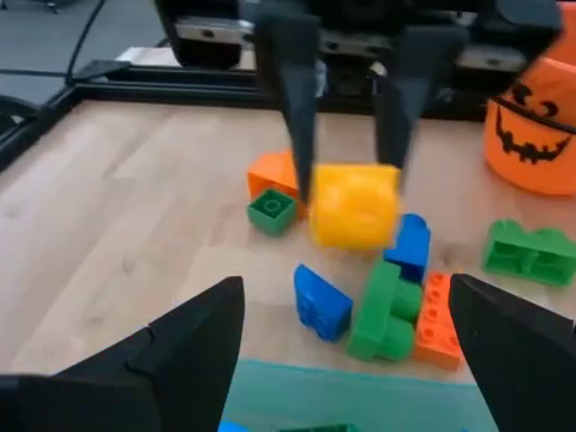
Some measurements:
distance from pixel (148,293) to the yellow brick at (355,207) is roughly 23.0 centimeters
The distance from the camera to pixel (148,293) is 30.9 centimeters.
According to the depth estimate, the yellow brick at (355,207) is 13.2 centimeters from the camera.
